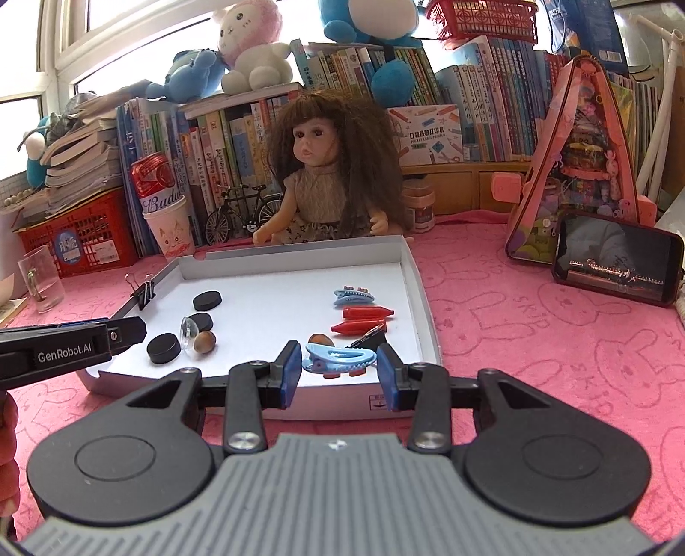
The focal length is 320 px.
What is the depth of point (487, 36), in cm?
39.8
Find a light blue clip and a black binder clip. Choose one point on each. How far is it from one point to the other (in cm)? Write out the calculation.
Light blue clip: pixel (348, 296), depth ≈ 30.3 cm
Black binder clip: pixel (144, 292), depth ≈ 31.9 cm
Difference across the image ≈ 23.4 cm
Depth difference = 31.9 − 30.3 = 1.6 cm
Straight-line distance = √(difference across the image² + depth difference²) = √(23.4² + 1.6²) = 23.5 cm
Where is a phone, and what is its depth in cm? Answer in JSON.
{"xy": [603, 253], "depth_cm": 25.3}
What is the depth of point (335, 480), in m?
0.05
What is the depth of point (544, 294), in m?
0.28
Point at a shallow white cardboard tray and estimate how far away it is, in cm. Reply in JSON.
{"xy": [277, 292], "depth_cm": 34.8}
